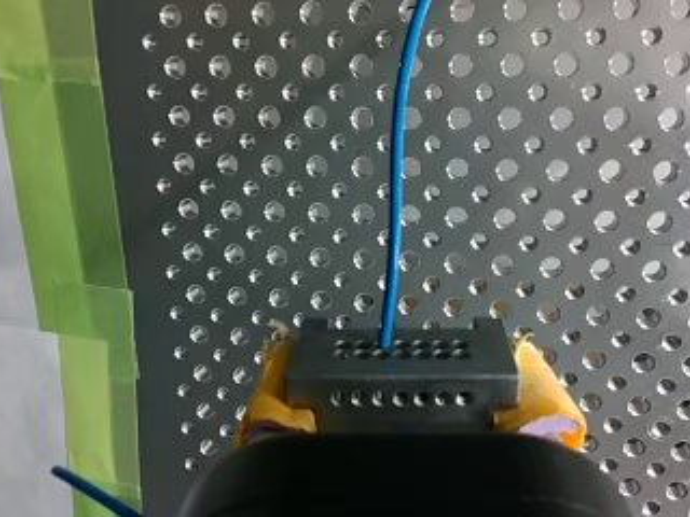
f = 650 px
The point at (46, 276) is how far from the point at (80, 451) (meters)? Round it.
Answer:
0.09 m
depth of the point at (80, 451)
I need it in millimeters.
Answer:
346 mm
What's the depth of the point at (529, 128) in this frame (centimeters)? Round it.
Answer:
26 cm
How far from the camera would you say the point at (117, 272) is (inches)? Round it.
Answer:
12 in
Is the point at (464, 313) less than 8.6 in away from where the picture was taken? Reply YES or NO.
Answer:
NO
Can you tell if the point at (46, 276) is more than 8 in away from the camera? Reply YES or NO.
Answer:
YES
